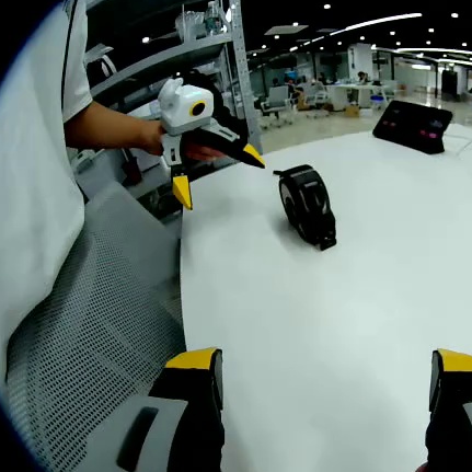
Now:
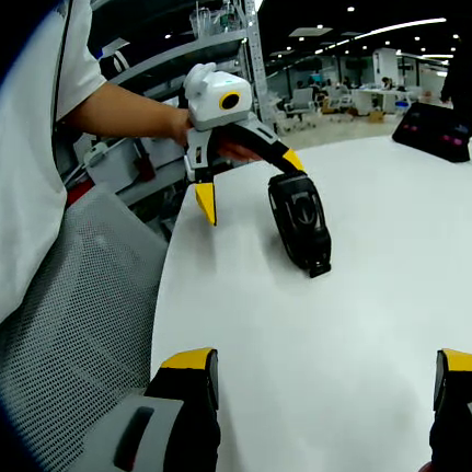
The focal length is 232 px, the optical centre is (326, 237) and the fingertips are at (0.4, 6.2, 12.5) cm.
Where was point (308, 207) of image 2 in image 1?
[318, 193]
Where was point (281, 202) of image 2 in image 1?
[296, 190]
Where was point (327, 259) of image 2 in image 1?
[333, 235]
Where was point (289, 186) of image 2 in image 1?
[301, 178]
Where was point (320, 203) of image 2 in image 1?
[325, 190]
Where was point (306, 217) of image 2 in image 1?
[317, 201]
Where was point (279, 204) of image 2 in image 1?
[293, 192]
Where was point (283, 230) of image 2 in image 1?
[294, 214]
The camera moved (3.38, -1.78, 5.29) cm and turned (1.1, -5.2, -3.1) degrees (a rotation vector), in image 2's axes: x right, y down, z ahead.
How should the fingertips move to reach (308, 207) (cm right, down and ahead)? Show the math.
Match in image 1: (318, 193)
Lens distortion: small
Corrected for the turn = (318, 193) rotated by (-1.1, 5.2, 3.1) degrees = (341, 198)
Disparity in x = 341 - 308 = 33 px
Pixels from centre = 341 - 326 = 15 px
Depth = (focal length × move right - pixels from centre × move ahead) / disparity = (232 × 3.38 - 15 × 5.29) / 33 = (784.16 - 79.35) / 33 = 704.81 / 33 = 21.4 cm
Right of the camera = (x - centre x) × depth / focal length = (308 - 326) × 21.4 / 232 = -1.7 cm
Down from the camera = (y - centre y) × depth / focal length = (207 - 237) × 21.4 / 232 = -2.8 cm
Offset = (right, down, depth) - fingertips = (-1.7, -2.8, 21.4) - (0.4, 6.2, 12.5) = (-2.1, -9.0, 8.9) cm
Between the fingers? no
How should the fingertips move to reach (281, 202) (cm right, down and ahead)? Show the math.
Match in image 1: (296, 190)
Lens distortion: small
Corrected for the turn = (296, 190) rotated by (-1.1, 5.2, 3.1) degrees = (320, 194)
Disparity in x = 320 - 281 = 39 px
Pixels from centre = 320 - 326 = -6 px
Depth = (focal length × move right - pixels from centre × move ahead) / disparity = (232 × 3.38 - (-6) × 5.29) / 39 = (784.16 - (-31.74)) / 39 = 815.9 / 39 = 20.9 cm
Right of the camera = (x - centre x) × depth / focal length = (281 - 326) × 20.9 / 232 = -4.1 cm
Down from the camera = (y - centre y) × depth / focal length = (202 - 237) × 20.9 / 232 = -3.2 cm
Offset = (right, down, depth) - fingertips = (-4.1, -3.2, 20.9) - (0.4, 6.2, 12.5) = (-4.5, -9.4, 8.4) cm
Between the fingers? no
